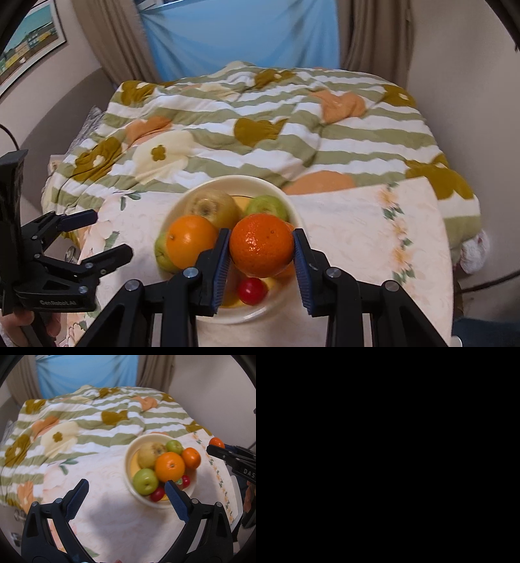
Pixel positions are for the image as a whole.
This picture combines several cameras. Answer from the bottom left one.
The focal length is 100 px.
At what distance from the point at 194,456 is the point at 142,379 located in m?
1.270

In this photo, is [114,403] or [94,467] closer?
[94,467]

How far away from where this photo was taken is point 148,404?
2.412 ft

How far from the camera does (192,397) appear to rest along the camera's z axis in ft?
2.488

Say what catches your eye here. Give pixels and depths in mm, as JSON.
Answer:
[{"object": "tablecloth", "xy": [104, 515], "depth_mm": 179}]

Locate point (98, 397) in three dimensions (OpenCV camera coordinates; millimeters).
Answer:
(-272, -531, 801)

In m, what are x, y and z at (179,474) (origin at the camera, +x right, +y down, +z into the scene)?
(0.093, 0.040, 0.158)

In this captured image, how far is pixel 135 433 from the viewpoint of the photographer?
491 mm

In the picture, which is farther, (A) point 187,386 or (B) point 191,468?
(A) point 187,386

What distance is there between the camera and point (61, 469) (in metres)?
0.227

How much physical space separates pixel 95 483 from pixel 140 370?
4.367 feet

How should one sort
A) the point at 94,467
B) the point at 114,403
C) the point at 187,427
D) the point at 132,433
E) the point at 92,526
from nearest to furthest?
the point at 92,526
the point at 94,467
the point at 132,433
the point at 187,427
the point at 114,403

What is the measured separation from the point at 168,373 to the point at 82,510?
4.865 ft

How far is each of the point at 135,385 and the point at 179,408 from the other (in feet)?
2.527

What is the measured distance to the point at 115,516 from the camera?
0.590ft

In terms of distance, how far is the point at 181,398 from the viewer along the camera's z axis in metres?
0.926

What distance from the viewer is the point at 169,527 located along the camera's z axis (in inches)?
6.56

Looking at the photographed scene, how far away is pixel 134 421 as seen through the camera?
523 mm
